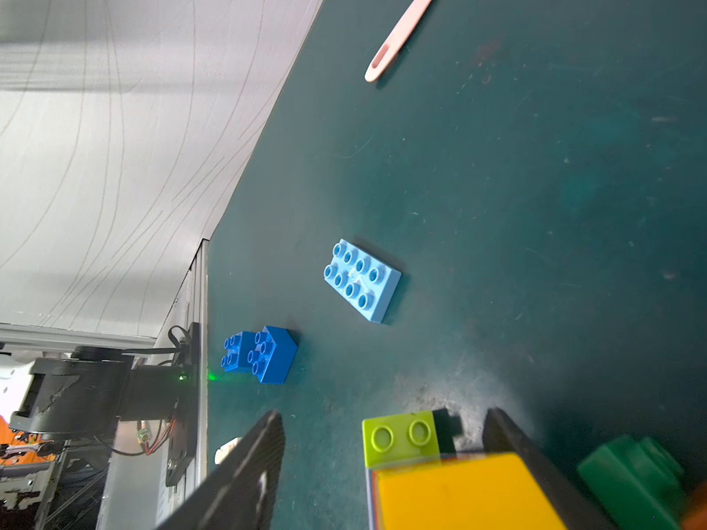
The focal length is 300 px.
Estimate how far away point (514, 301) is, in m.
0.129
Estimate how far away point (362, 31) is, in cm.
33.5
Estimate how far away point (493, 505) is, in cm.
6.0
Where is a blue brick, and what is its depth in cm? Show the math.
Position in the image: (364, 280)
Endpoints: (347, 301), (373, 256)
Size in the image = √((373 − 347)² + (301 − 256)²) = 52 px
True size ≈ 3.1 cm
Depth = focal length × true size ÷ size in the image = 300 × 3.1 ÷ 52 = 17.9 cm
